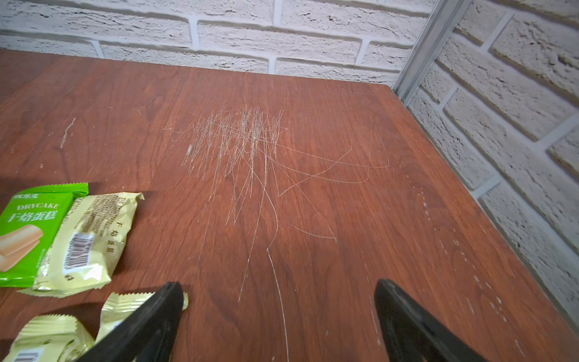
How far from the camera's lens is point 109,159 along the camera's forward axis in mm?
218

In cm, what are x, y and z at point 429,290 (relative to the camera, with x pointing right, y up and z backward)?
(12.9, -9.0, -17.6)

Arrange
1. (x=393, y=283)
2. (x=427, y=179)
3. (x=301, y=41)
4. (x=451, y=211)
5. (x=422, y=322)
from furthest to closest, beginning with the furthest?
(x=301, y=41) → (x=427, y=179) → (x=451, y=211) → (x=393, y=283) → (x=422, y=322)

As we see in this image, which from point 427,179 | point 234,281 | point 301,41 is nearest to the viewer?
point 234,281

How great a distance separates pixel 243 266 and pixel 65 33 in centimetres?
45.2

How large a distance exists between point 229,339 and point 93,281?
0.10 m

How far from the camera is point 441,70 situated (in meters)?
0.35

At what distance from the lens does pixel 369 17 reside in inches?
13.57

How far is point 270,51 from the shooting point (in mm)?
373

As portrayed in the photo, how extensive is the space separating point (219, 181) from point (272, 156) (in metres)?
0.07

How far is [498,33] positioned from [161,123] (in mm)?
459

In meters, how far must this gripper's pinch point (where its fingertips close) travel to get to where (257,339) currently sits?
0.07

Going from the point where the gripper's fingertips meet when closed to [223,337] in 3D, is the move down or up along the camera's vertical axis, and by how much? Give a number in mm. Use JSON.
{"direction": "down", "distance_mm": 49}

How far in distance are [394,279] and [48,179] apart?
0.34 m

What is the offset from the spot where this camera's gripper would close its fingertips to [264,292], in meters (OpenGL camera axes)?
(-0.014, -0.031, -0.062)

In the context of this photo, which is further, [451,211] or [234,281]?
[451,211]

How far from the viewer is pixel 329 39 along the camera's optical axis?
364 mm

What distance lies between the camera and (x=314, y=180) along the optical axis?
0.24 metres

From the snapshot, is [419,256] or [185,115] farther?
[185,115]

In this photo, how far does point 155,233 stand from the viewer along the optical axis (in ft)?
0.57

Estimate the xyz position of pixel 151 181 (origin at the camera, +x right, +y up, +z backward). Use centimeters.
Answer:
(-13.3, -0.2, -20.7)

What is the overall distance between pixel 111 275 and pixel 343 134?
28.8 centimetres

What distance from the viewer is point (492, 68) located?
0.899ft

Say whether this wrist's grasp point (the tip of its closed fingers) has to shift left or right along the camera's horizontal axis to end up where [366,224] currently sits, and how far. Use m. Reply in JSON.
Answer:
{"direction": "right", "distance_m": 0.087}

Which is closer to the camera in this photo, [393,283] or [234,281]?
[393,283]

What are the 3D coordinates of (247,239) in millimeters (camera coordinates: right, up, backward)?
(-30, -50, -181)

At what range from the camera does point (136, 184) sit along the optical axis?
20.3 centimetres
